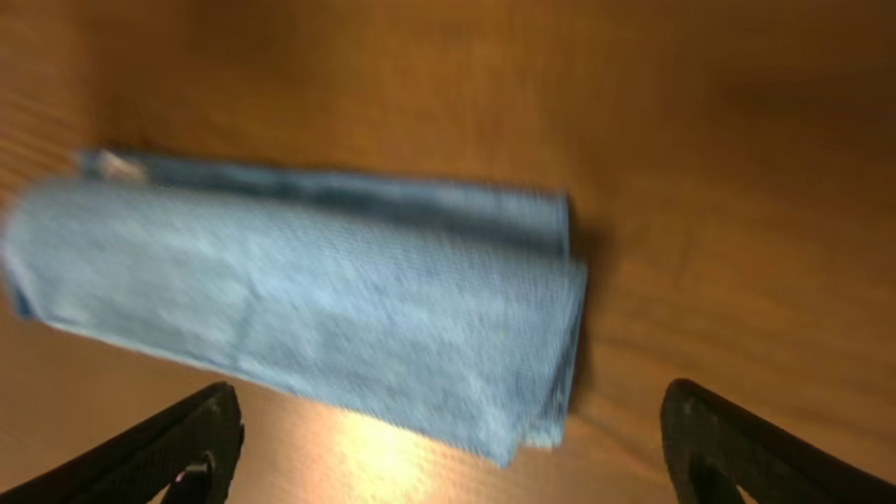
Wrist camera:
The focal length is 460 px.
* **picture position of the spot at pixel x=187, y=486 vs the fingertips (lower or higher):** lower
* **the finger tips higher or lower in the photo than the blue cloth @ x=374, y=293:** lower
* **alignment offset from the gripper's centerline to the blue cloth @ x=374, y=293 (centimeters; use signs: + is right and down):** (-3, 3)
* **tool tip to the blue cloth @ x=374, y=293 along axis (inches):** 4
